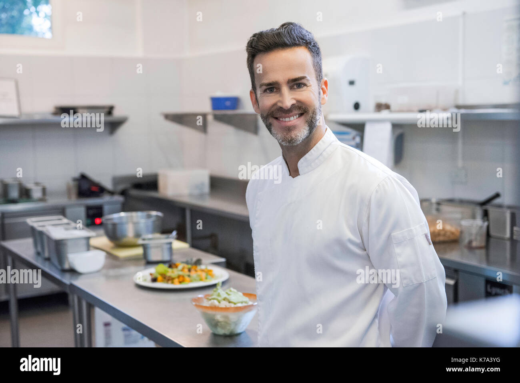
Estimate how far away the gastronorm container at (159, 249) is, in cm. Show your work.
Edges: (139, 239), (174, 239)
Physical size ≈ 15.5 cm
Size in the image = 174 - 139 = 35 px
Focal length ≈ 560 px
Depth = focal length × physical size / size in the image = 560 × 15.5 / 35 = 248.0 cm
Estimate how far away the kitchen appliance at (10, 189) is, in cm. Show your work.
Edges: (10, 178), (10, 202)
Physical size ≈ 18.2 cm
Size in the image = 202 - 178 = 24 px
Depth = focal length × physical size / size in the image = 560 × 18.2 / 24 = 424.7 cm
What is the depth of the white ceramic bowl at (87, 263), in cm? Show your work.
Edges: (67, 260), (106, 254)
Physical size ≈ 15.9 cm
Size in the image = √((106 - 67)² + (260 - 254)²) = 39 px
Depth = focal length × physical size / size in the image = 560 × 15.9 / 39 = 228.3 cm
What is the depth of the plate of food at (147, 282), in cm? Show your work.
Edges: (133, 280), (229, 275)
Physical size ≈ 36.6 cm
Size in the image = √((229 - 133)² + (280 - 275)²) = 96 px
Depth = focal length × physical size / size in the image = 560 × 36.6 / 96 = 213.5 cm
